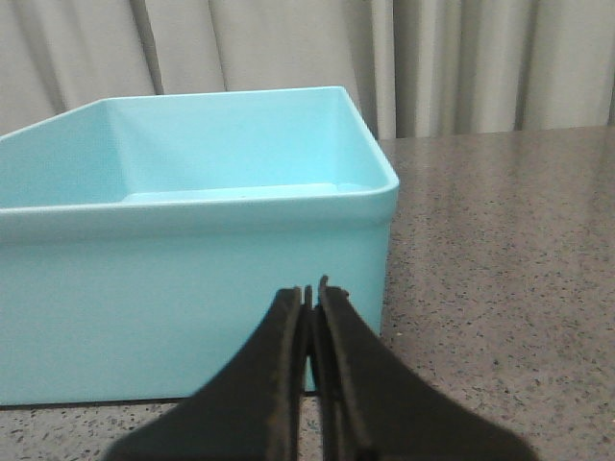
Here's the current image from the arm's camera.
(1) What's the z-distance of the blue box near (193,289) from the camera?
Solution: 19.4 cm
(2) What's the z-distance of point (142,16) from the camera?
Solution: 62.5 cm
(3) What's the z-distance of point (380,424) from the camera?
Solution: 6.1 cm
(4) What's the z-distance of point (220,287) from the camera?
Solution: 19.3 cm
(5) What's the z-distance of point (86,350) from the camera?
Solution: 20.9 cm
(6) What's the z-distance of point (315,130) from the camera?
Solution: 47.8 cm
